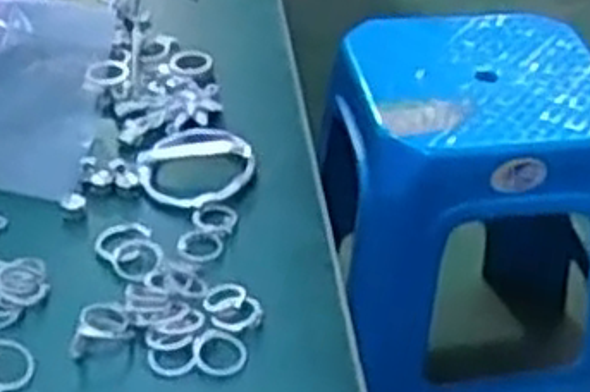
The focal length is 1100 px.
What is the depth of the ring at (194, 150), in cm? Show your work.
Opposite edges: (137, 182), (253, 150)
Real span ≈ 6.4 cm
Span in pixels = √((253 − 137)² + (182 − 150)²) = 120 px
Depth = focal length × real span ÷ span in pixels = 1100 × 6.4 ÷ 120 = 58.7 cm
